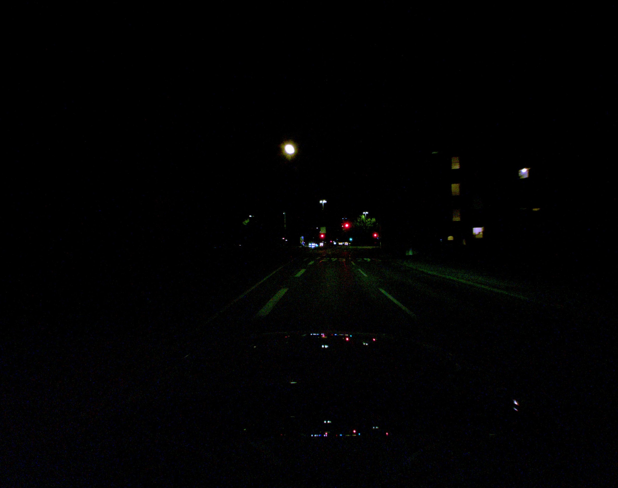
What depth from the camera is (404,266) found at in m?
14.6

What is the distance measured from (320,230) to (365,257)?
3993cm

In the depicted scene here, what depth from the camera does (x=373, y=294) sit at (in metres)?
6.80

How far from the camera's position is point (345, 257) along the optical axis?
2540cm

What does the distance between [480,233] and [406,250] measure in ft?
25.5

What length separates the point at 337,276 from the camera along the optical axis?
10707mm

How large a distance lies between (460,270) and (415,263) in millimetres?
4277

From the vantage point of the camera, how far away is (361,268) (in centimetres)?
1410

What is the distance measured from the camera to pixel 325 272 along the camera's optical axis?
12124 millimetres

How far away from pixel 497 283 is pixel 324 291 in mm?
5726

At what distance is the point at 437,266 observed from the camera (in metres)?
12.9

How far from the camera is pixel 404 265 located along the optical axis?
15.2 metres

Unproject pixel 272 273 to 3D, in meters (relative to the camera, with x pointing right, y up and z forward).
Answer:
(-2.08, -1.54, 11.67)

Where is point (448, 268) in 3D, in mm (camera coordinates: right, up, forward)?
(6969, -1338, 11928)

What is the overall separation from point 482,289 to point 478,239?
20.8 m

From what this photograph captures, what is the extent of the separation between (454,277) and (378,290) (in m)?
3.94

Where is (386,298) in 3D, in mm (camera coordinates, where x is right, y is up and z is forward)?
(2000, -1508, 6334)

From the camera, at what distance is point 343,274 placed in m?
11.4
